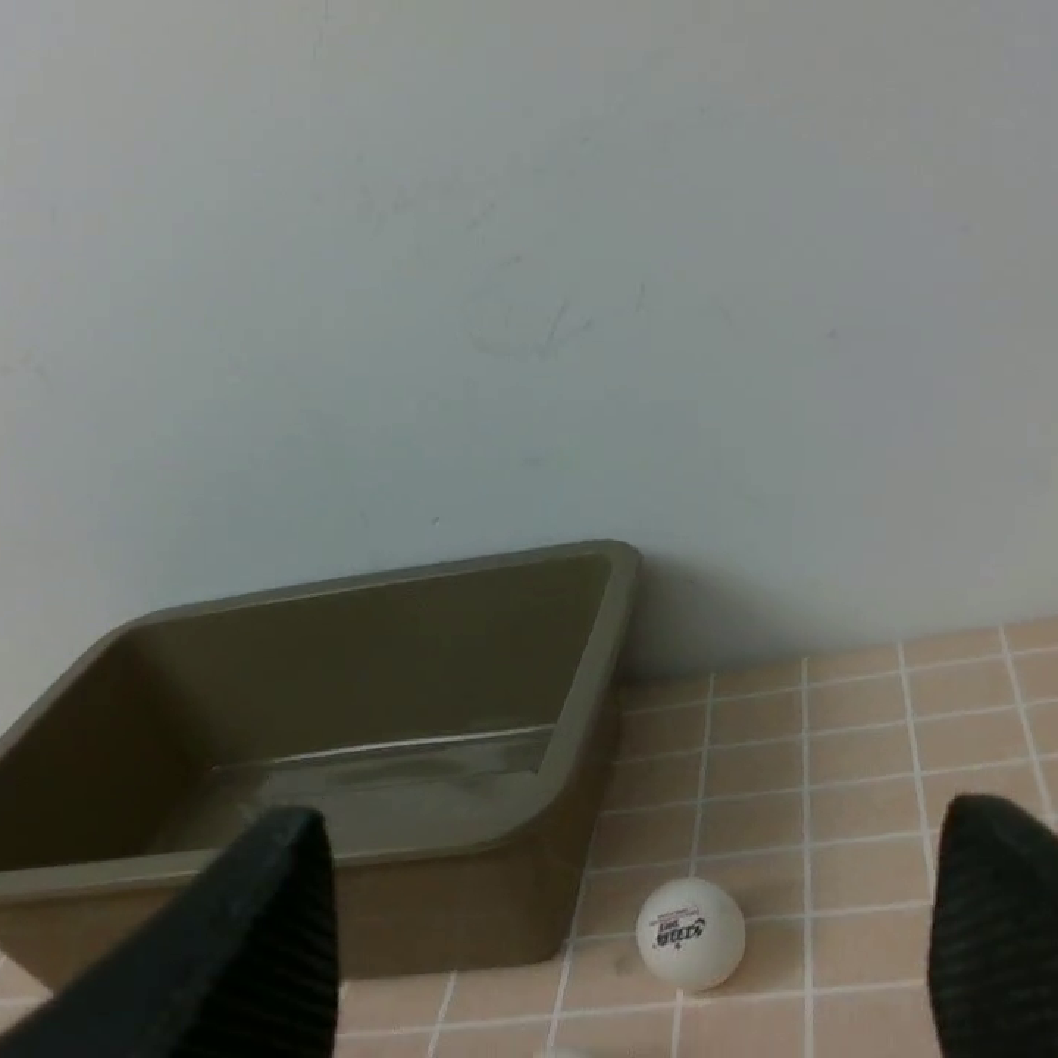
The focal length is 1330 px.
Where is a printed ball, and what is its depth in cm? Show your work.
Pixel: (689, 935)
Endpoints: (689, 877), (689, 992)
Size in the image = 992 - 877 = 115 px
Actual size ≈ 4.0 cm
Depth = focal length × actual size / size in the image = 1330 × 4.0 / 115 = 46.3 cm
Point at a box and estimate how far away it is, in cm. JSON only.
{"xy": [410, 661], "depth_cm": 69.1}
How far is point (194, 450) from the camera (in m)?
0.68
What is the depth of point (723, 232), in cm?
59.1
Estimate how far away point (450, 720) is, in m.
0.70
